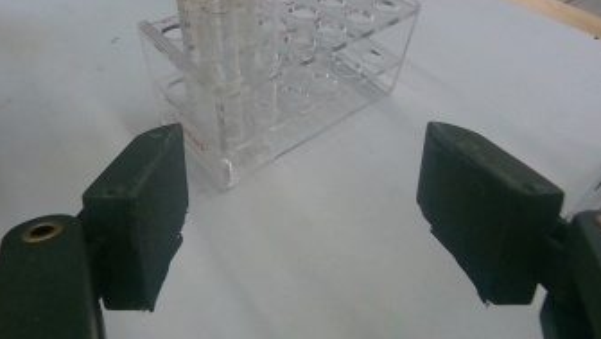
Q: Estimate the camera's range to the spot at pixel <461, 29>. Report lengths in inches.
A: Approximately 14.7 inches.
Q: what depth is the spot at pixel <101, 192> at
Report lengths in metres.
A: Approximately 0.069 metres.
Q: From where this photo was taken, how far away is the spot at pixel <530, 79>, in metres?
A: Approximately 0.327 metres.
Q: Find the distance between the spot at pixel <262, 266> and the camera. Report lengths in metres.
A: Approximately 0.201 metres.
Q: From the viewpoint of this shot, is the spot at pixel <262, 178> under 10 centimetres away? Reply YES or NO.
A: NO.
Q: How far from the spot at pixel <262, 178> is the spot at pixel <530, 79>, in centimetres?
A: Approximately 24.2 centimetres.
